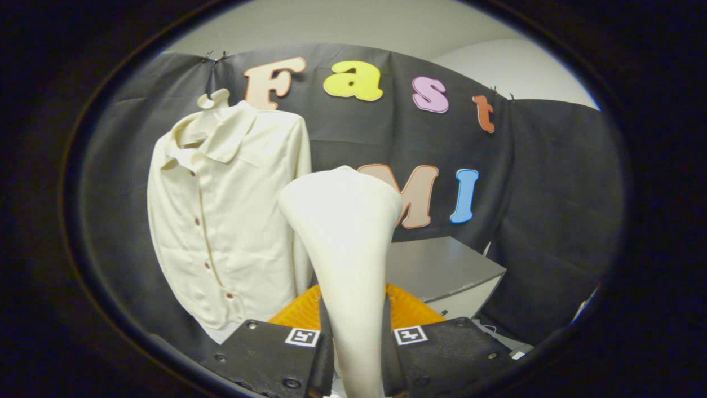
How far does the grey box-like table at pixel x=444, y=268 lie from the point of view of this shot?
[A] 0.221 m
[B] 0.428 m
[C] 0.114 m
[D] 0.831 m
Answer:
B
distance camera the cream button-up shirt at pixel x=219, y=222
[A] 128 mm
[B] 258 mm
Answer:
B
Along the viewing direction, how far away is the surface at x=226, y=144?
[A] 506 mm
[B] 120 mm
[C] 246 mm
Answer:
C
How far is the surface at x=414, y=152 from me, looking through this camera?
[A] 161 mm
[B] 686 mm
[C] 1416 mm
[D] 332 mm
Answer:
B
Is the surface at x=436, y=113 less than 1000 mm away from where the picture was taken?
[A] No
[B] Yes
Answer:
B
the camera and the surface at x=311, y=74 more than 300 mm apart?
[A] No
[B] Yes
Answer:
B
